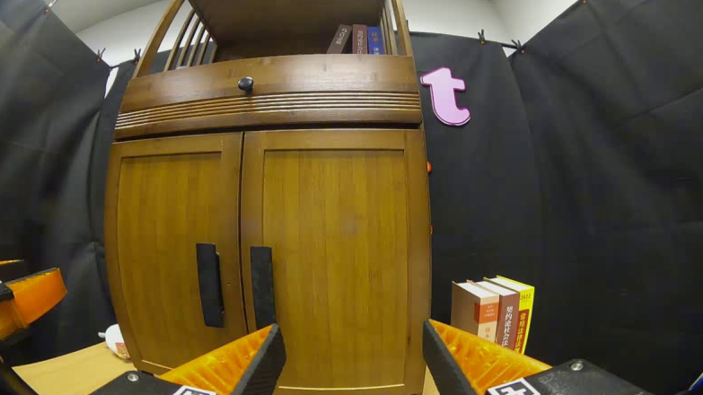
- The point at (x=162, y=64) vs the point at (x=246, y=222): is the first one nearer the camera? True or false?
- false
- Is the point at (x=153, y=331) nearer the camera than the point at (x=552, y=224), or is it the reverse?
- That would be the point at (x=153, y=331).
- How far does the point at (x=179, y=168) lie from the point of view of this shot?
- Close to 422 millimetres.
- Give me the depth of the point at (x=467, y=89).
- The depth is 1075 millimetres.
